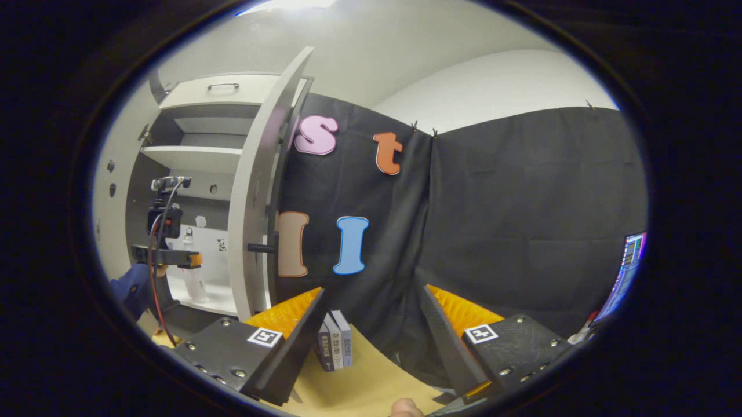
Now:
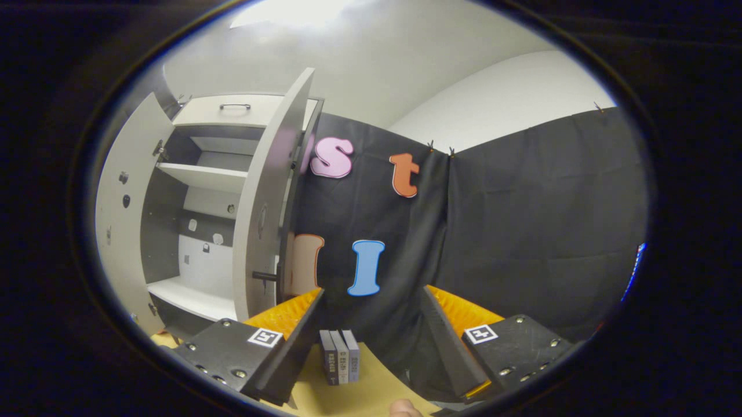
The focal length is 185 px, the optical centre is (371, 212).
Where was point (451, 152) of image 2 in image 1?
[434, 133]
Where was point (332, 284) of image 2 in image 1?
[318, 262]
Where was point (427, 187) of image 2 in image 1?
[410, 166]
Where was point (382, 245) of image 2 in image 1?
[365, 222]
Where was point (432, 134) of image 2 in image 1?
[416, 115]
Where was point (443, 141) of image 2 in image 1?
[427, 122]
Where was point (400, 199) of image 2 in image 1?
[384, 176]
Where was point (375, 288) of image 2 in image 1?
[360, 266]
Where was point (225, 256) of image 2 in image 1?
[209, 239]
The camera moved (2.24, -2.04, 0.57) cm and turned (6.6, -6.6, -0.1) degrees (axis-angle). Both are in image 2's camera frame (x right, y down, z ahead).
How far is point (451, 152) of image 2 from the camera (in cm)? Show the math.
Match in image 1: (434, 133)
Lens distortion: too large to triangulate
Depth by eye ≈ 101.1 cm
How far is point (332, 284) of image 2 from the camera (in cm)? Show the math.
Match in image 1: (318, 262)
Lens distortion: too large to triangulate
Depth by eye ≈ 76.7 cm
